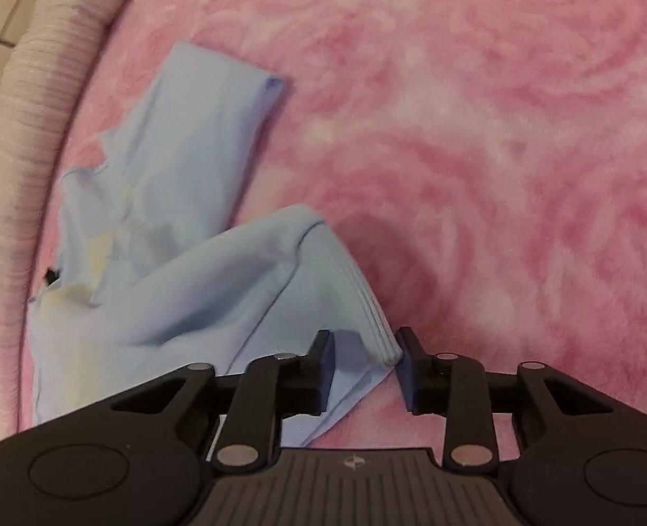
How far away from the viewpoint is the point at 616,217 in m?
0.11

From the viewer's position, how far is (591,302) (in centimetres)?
11.3

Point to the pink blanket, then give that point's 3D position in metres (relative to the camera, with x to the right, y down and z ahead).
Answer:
(518, 157), at (0.075, -0.041, 0.135)

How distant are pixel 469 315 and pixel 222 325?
10.8 cm

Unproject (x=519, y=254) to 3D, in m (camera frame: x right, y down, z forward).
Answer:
(0.072, -0.003, 0.132)

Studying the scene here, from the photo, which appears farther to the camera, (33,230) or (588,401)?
(33,230)

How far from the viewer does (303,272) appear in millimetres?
154

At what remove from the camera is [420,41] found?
0.17m

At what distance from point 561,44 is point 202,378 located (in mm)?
178

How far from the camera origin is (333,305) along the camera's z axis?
0.477 ft

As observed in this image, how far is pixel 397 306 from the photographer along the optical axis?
0.16m

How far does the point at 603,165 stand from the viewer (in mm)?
114

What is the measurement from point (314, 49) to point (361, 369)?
0.599ft

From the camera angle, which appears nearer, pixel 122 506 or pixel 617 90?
pixel 122 506

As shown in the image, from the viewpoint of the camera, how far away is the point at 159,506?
0.05 metres

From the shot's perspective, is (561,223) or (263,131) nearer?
(561,223)

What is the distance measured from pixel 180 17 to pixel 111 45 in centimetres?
21.4

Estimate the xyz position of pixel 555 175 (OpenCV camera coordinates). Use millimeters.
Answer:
(85, -32, 125)

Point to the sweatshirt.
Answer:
(175, 294)
